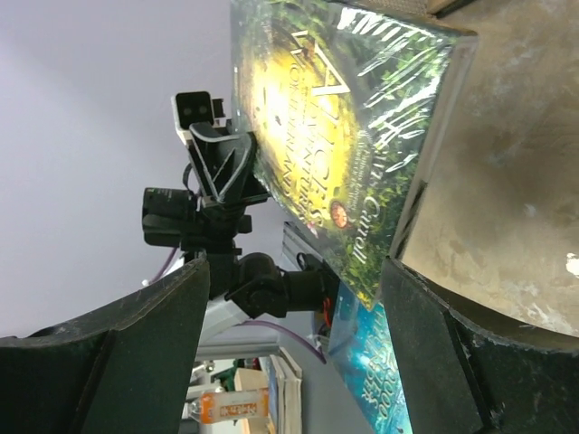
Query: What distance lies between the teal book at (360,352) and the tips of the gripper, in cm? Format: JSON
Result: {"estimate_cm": 27}
